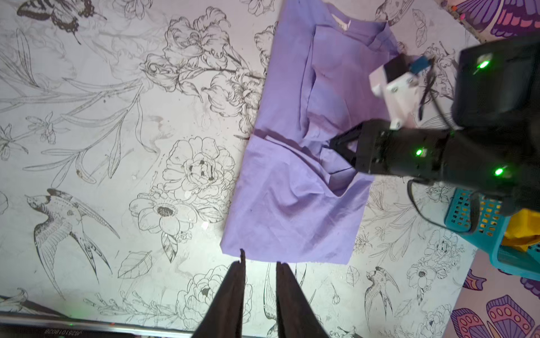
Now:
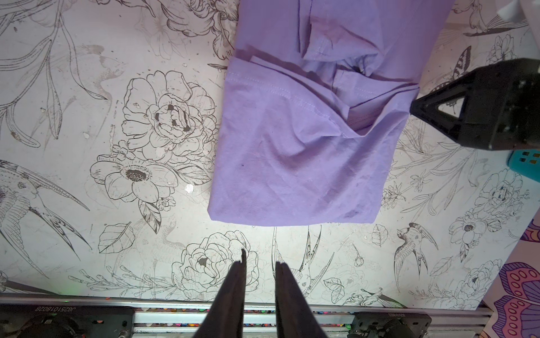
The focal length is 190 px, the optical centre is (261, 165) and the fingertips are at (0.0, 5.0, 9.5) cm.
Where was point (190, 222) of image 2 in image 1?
[201, 254]
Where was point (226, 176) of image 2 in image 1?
[238, 218]
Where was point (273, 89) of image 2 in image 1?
[278, 157]
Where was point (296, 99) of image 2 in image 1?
[294, 164]
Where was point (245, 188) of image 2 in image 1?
[251, 228]
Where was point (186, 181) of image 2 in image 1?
[203, 219]
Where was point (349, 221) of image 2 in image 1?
[328, 262]
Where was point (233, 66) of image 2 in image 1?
[252, 141]
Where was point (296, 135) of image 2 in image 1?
[292, 190]
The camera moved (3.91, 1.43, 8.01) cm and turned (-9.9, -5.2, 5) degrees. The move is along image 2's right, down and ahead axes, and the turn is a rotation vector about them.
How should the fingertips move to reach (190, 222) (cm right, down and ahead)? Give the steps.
In image 1: (201, 254)
Lens distortion: small
Without the rotation = (201, 254) rotated by (9.9, 5.2, -5) degrees = (228, 219)
Disparity in x = 228 - 190 = 38 px
Pixels from centre = 228 - 261 = -33 px
Depth = (focal length × move right - pixels from centre × move ahead) / disparity = (190 × 3.91 - (-33) × 8.01) / 38 = (742.9 - (-264.33)) / 38 = 1007.23 / 38 = 26.5 cm
Right of the camera ≈ -9.9 cm
Down from the camera ≈ 7.4 cm
Offset = (right, down, depth) - fingertips = (-9.9, 7.4, 26.5) - (0.0, 5.0, 9.5) = (-9.9, 2.4, 17.0) cm
Would closing now pinch that exact spot? no
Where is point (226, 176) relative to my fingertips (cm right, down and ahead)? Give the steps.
In image 1: (238, 218)
Lens distortion: small
Without the rotation = (238, 218) rotated by (9.9, 5.2, -5) degrees = (259, 185)
Disparity in x = 259 - 226 = 33 px
Pixels from centre = 259 - 261 = -2 px
Depth = (focal length × move right - pixels from centre × move ahead) / disparity = (190 × 3.91 - (-2) × 8.01) / 33 = (742.9 - (-16.02)) / 33 = 758.92 / 33 = 23.0 cm
Right of the camera = (x - centre x) × depth / focal length = (226 - 261) × 23.0 / 190 = -4.2 cm
Down from the camera = (y - centre y) × depth / focal length = (176 - 165) × 23.0 / 190 = 1.3 cm
Offset = (right, down, depth) - fingertips = (-4.2, 1.3, 23.0) - (0.0, 5.0, 9.5) = (-4.2, -3.7, 13.5) cm
Would closing now pinch that exact spot? no
